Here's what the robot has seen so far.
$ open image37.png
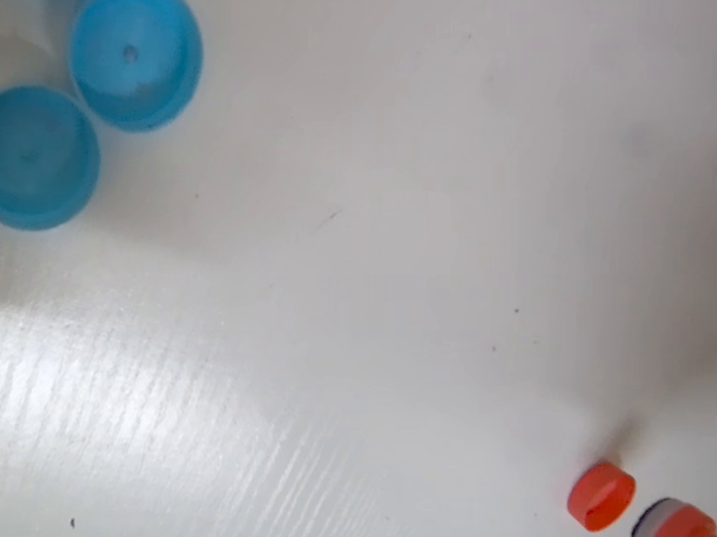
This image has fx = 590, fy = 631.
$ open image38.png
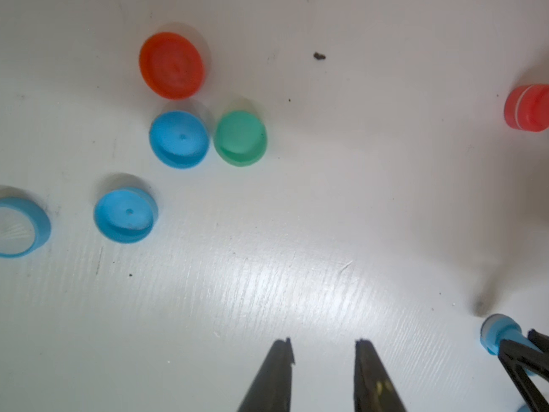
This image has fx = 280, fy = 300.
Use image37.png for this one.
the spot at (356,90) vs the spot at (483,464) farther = The spot at (483,464).
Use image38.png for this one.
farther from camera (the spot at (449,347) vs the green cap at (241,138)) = The spot at (449,347).
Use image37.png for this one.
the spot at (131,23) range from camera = 10.4 centimetres.
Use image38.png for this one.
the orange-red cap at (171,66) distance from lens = 13.9 centimetres.
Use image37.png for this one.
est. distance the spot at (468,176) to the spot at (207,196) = 7.5 centimetres.
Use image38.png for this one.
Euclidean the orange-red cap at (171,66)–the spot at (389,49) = 11.1 centimetres.
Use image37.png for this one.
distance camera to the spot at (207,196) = 12.9 centimetres.
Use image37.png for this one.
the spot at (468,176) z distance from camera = 17.3 centimetres.
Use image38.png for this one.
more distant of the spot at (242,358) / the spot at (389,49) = The spot at (242,358).
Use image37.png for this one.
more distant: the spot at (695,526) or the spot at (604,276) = The spot at (695,526).
